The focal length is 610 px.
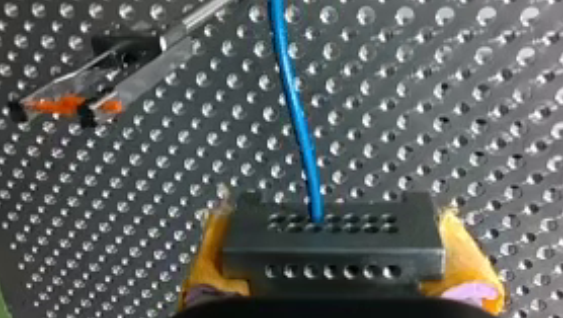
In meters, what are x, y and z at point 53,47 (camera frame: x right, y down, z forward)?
(-0.140, -0.069, 0.388)

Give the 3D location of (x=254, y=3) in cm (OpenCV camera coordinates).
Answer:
(-1.5, -8.4, 32.9)

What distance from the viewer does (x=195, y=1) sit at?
33.9 cm

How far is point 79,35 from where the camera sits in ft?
1.234

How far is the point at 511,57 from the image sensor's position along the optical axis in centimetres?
29.8

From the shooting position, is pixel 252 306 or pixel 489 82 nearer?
pixel 252 306

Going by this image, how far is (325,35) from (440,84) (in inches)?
2.63

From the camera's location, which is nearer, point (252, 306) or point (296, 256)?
point (252, 306)

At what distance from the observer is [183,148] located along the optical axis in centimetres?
39.5

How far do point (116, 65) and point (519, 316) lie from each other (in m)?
0.291

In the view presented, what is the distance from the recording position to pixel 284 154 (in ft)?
1.220

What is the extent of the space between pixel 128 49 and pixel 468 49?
171 millimetres

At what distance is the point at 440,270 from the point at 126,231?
37.0cm

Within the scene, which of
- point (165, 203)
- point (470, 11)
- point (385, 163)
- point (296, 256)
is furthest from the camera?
point (165, 203)

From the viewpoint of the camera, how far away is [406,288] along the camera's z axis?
0.370ft

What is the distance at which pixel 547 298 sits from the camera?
363 mm

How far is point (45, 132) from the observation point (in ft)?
1.400

